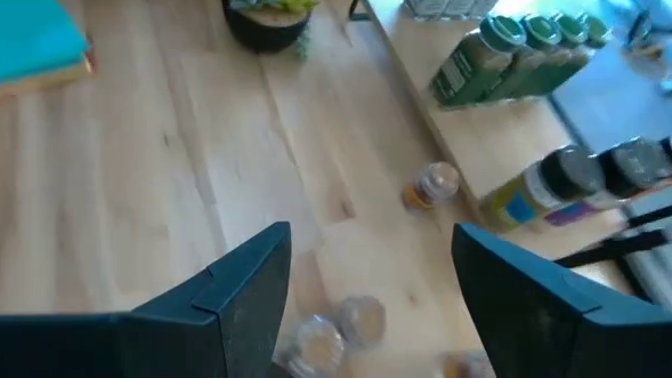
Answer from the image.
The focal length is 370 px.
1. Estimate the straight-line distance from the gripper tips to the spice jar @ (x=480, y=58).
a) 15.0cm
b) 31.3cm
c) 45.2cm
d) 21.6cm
b) 31.3cm
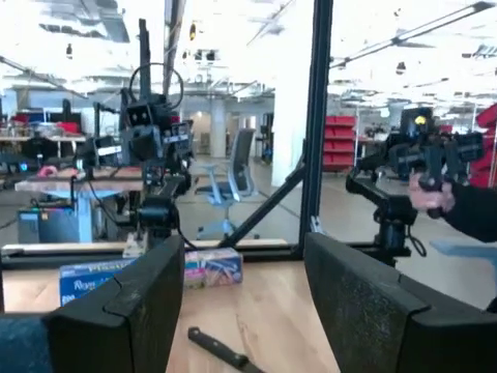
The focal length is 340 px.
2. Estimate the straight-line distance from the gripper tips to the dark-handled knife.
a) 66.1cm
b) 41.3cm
b) 41.3cm
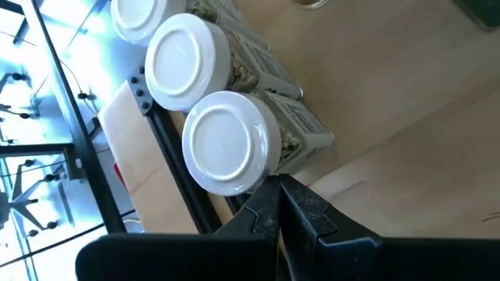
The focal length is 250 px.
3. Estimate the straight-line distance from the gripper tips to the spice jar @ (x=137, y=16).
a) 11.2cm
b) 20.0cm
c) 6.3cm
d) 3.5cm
a) 11.2cm
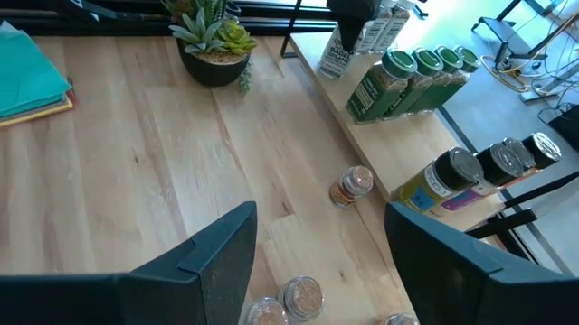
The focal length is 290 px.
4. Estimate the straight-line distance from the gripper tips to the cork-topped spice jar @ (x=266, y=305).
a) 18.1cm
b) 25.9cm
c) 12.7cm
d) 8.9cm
a) 18.1cm
